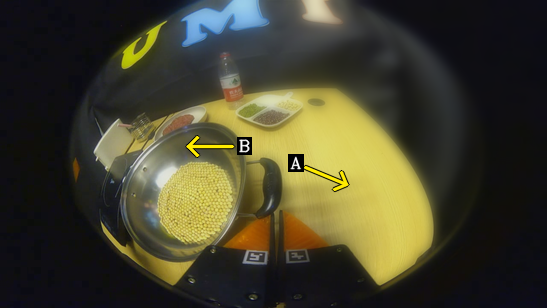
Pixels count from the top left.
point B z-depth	9.6 inches
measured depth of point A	7.6 inches
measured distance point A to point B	12.1 inches
